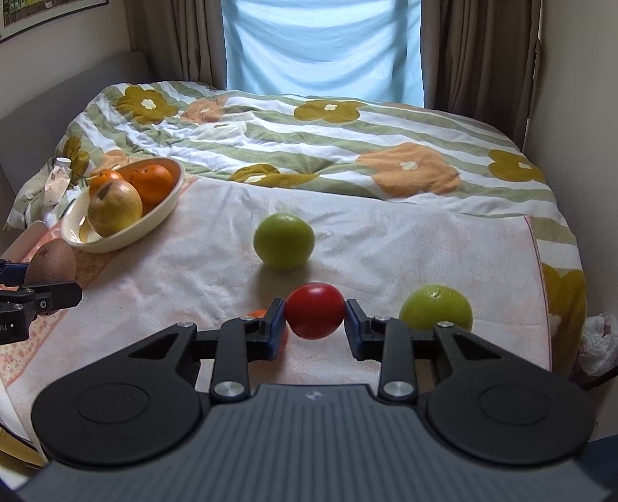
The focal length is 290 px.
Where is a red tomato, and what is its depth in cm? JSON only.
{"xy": [314, 311], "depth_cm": 13.1}
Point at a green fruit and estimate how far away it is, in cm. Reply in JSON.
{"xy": [284, 241], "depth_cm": 23.7}
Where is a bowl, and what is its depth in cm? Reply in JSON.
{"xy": [76, 231], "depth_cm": 30.2}
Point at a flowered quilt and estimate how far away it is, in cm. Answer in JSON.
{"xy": [393, 152], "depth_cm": 79.4}
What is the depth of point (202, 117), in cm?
113.2
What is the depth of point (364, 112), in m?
0.987
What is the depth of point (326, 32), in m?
1.214
